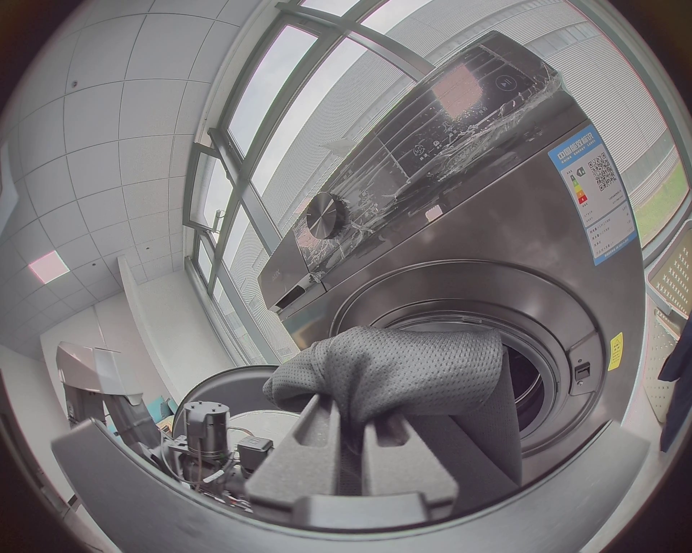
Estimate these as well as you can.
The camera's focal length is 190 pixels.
the spot at (x=375, y=139) distance to camera: 0.170 meters
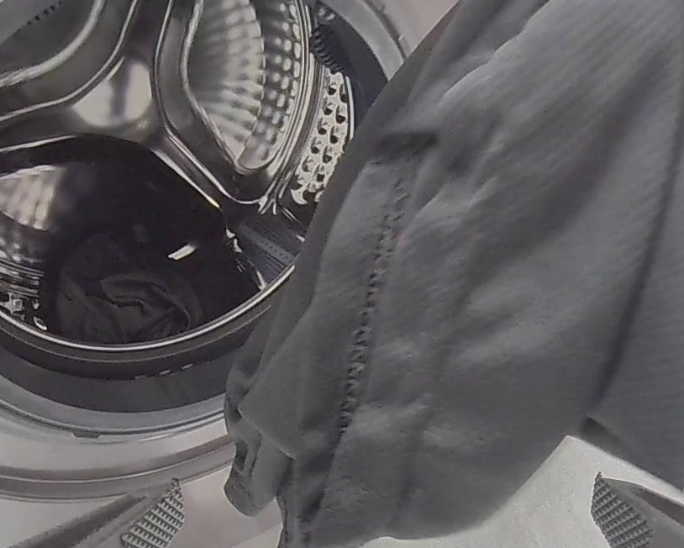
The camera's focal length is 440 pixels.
the spot at (x=49, y=285) distance to camera: 0.442 meters
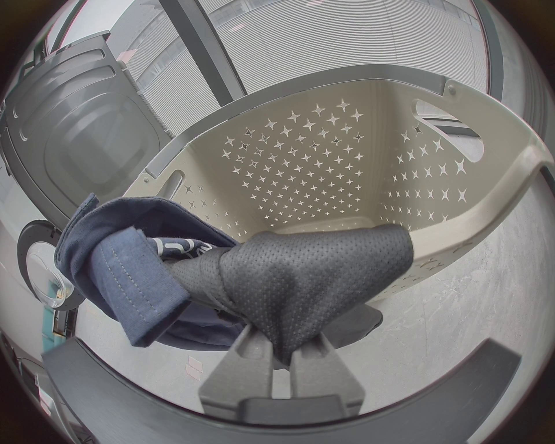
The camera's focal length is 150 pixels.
the basket near (x=324, y=223) distance to camera: 0.403 meters
